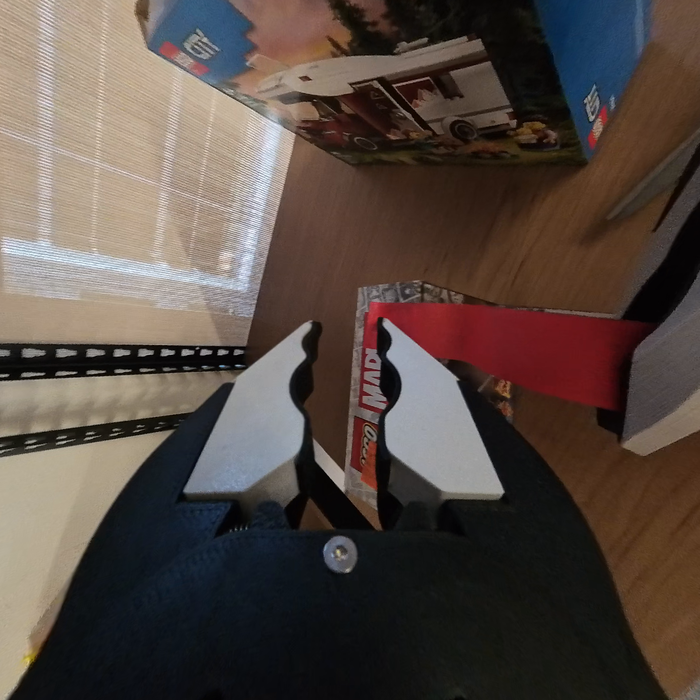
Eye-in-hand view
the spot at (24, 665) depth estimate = 22 inches
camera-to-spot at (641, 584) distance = 7 inches
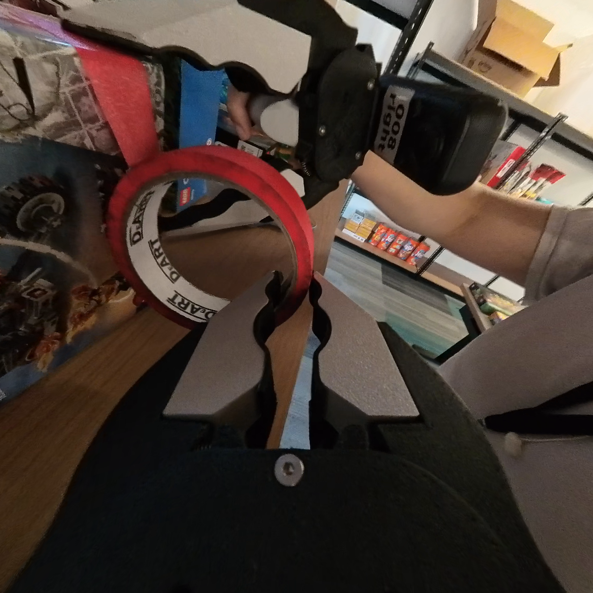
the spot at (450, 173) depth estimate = 5 inches
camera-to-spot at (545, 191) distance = 111 inches
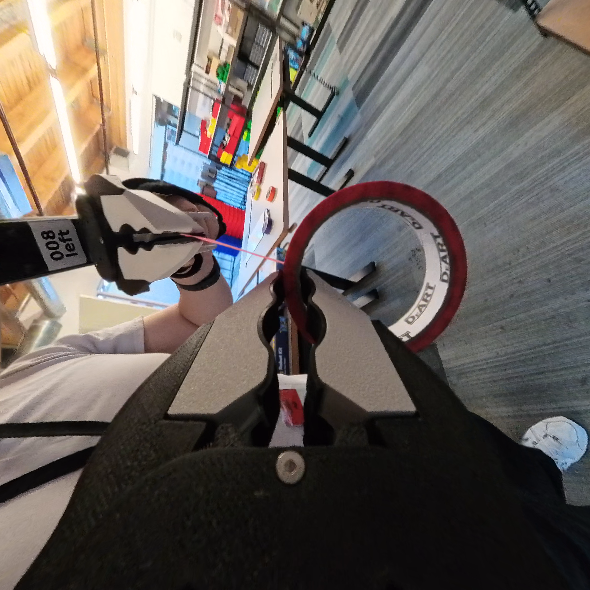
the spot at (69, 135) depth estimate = 100 inches
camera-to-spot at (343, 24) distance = 124 inches
